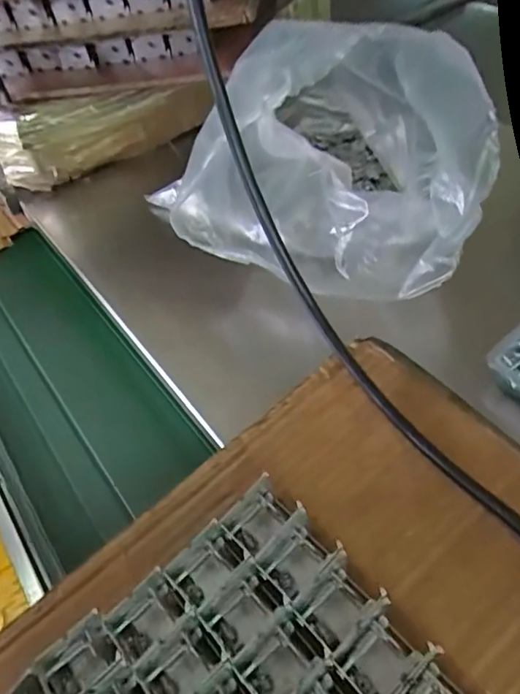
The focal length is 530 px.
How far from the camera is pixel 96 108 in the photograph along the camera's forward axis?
0.444m

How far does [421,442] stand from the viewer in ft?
0.854

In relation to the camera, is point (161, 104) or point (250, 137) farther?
point (161, 104)

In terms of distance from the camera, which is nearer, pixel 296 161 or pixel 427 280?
pixel 427 280

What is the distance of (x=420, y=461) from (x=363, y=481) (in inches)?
1.16

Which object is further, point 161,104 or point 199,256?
point 199,256

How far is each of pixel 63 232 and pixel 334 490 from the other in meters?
0.384

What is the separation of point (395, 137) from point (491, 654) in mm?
336

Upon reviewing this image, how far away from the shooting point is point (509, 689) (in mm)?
200

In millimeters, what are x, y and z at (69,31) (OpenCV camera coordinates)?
(-150, -247, 414)

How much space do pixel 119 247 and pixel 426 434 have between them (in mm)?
397

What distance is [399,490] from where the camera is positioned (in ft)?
0.823

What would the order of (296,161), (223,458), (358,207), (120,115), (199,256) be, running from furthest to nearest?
(199,256)
(120,115)
(296,161)
(358,207)
(223,458)

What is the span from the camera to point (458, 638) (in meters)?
0.214

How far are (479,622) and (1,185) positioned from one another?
1.585 feet

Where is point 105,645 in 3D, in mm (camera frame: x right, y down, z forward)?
(-65, 125, 220)

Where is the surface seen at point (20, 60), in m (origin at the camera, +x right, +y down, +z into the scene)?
(-0.205, -0.245, 0.452)

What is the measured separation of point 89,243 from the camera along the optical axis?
20.98 inches

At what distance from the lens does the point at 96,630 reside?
8.64 inches

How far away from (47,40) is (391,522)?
0.439m

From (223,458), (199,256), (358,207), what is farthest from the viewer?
(199,256)

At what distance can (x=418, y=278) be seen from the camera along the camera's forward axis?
29.0 centimetres

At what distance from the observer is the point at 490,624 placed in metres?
0.214
